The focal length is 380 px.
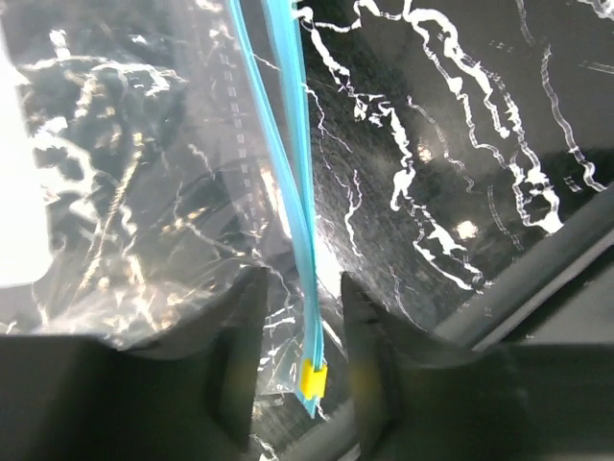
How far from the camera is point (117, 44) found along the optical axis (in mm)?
158

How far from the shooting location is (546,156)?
0.682 feet

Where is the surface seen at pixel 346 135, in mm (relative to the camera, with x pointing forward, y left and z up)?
(183, -19, 48)

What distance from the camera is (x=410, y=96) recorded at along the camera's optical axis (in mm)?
188

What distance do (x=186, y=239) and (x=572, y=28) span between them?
233 millimetres

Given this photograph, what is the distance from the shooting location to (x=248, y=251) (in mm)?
178

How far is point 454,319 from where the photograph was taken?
206 mm

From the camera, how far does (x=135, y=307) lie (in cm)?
17.1

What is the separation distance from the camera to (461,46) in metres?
0.191

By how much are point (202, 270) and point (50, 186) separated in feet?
0.241

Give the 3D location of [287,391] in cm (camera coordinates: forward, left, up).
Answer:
(19.0, 1.1, -8.0)

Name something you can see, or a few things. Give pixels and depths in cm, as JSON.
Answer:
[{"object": "stiffer zipper", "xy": [293, 134], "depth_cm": 17.7}]

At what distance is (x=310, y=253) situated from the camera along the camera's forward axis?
0.184 m

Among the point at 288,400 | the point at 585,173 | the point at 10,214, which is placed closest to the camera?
the point at 10,214

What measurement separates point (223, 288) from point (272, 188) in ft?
0.174

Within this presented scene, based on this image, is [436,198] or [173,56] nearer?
[173,56]

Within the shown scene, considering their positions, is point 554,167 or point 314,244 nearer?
point 314,244

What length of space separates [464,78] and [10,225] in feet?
0.736
